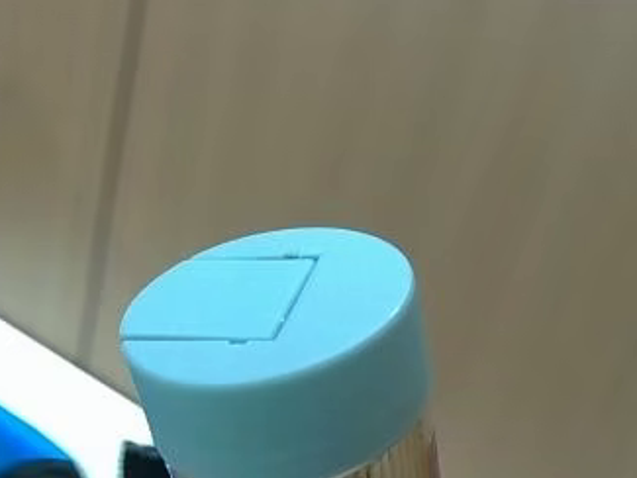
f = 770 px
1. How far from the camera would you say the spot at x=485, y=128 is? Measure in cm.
about 48.6 cm
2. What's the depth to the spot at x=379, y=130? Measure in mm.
about 523 mm
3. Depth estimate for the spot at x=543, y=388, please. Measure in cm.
about 48.7 cm
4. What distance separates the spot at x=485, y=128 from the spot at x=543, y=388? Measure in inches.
about 6.7 in
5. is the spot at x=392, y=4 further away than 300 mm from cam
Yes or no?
yes
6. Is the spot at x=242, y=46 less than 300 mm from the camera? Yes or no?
no
